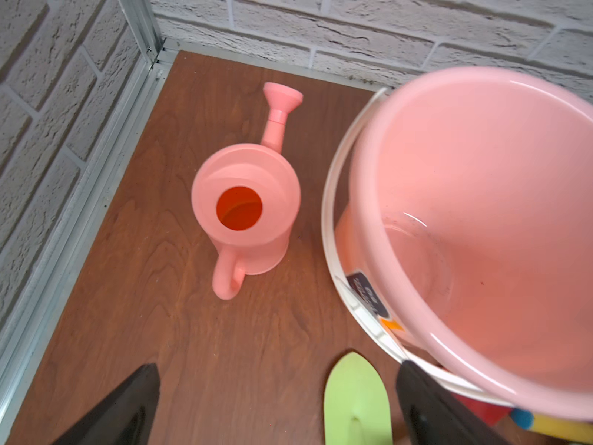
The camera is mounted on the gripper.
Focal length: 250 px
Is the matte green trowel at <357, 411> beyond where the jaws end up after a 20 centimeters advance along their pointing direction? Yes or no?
No.
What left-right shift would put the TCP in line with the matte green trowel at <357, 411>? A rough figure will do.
9 centimeters right.
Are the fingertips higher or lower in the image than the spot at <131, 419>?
Higher.
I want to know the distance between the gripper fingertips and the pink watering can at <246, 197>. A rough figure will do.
16 centimeters.
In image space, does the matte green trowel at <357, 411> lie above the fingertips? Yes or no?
No.
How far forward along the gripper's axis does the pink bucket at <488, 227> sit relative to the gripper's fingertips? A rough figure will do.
16 centimeters.
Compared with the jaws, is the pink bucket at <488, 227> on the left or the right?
Right.
